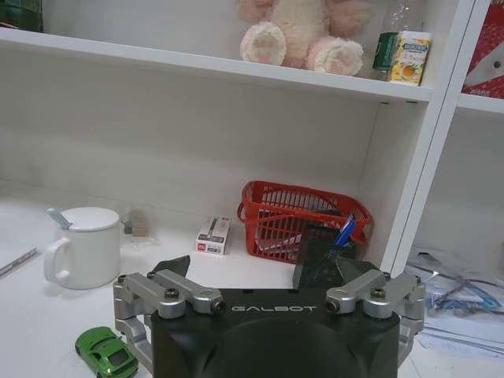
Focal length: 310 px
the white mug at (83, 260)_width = 9.8 cm
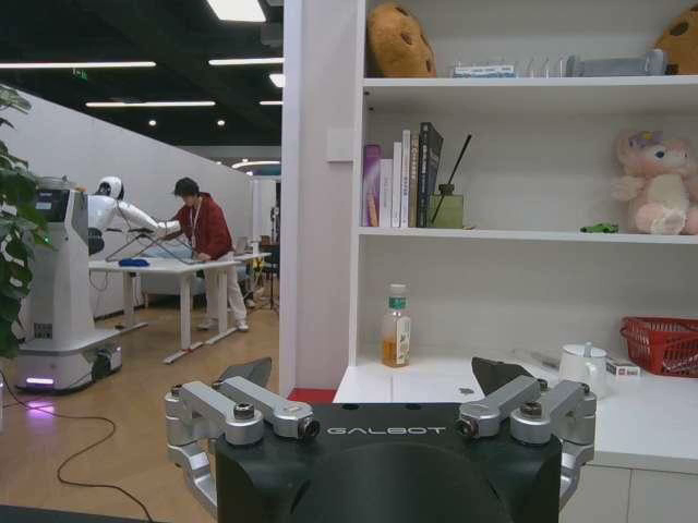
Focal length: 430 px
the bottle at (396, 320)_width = 7.0 cm
